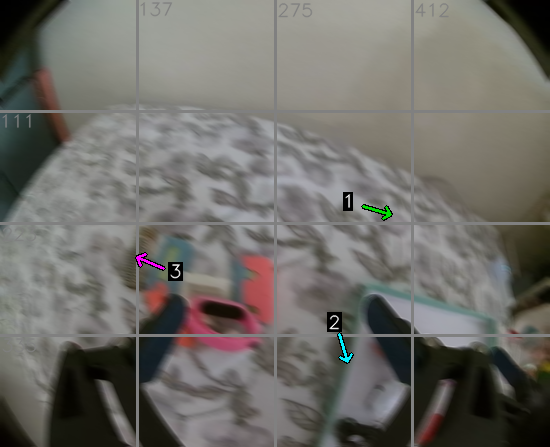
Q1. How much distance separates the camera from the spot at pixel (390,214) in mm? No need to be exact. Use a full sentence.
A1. The distance from the camera to the spot at pixel (390,214) is 294mm.

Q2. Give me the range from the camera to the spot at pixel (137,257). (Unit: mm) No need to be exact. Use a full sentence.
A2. The range from the camera to the spot at pixel (137,257) is 211mm.

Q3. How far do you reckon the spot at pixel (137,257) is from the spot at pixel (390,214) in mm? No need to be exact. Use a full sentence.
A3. A string stretched from the spot at pixel (137,257) to the spot at pixel (390,214) would measure 358mm.

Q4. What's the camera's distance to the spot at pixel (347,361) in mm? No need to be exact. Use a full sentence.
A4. From the viewpoint of this photo, the spot at pixel (347,361) is 170mm away.

